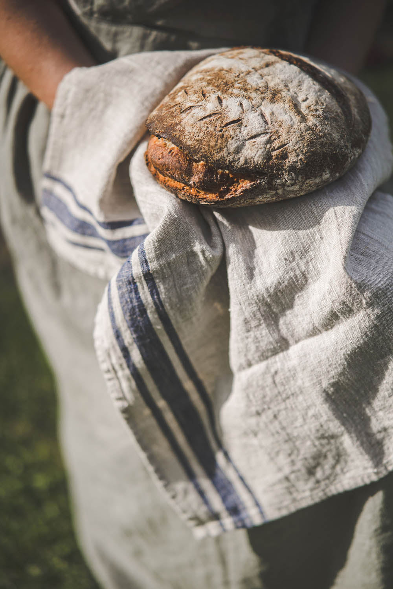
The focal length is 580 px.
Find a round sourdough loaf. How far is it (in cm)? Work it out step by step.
Location: (257, 128)
Endpoints: (149, 146), (368, 110)
Size in the image = √((368 − 149)² + (146 − 110)²) = 222 px
Physical size ≈ 21.0 cm
Depth = focal length × physical size ÷ size in the image = 580 × 21.0 ÷ 222 = 54.9 cm
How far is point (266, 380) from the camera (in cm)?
58.9
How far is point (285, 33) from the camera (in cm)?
71.8
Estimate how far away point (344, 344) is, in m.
0.555
